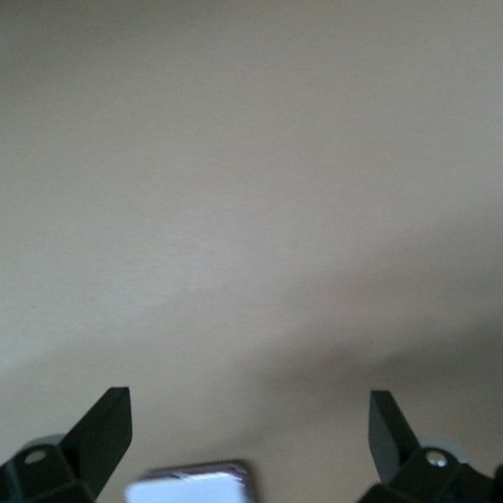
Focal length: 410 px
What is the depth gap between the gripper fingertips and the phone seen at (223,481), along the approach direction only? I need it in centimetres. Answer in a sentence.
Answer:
Looking down the gripper's axis, the fingertips are behind the phone seen at (223,481) by 6.5 centimetres.
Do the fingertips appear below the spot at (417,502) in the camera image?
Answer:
No.
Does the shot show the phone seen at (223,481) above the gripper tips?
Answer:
No.
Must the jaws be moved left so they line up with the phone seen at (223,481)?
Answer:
Yes
